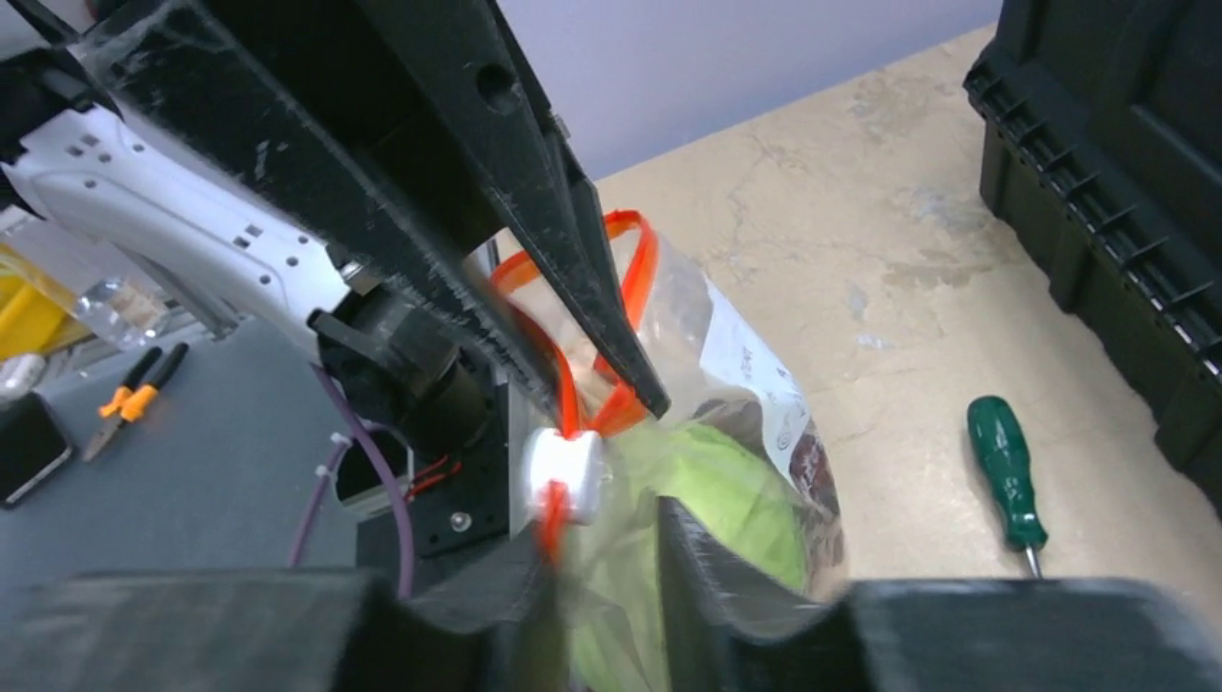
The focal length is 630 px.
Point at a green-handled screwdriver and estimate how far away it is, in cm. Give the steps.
Location: (999, 446)
Endpoints: (981, 397), (1037, 550)
Size in the image = √((1037 - 981)² + (550 - 397)²) = 163 px
Actual size ≈ 8.6 cm
Distance = focal length × actual size / size in the image = 630 × 8.6 / 163 = 33.2 cm
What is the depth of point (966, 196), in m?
0.500
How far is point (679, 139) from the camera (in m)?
0.683
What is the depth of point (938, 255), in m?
0.468
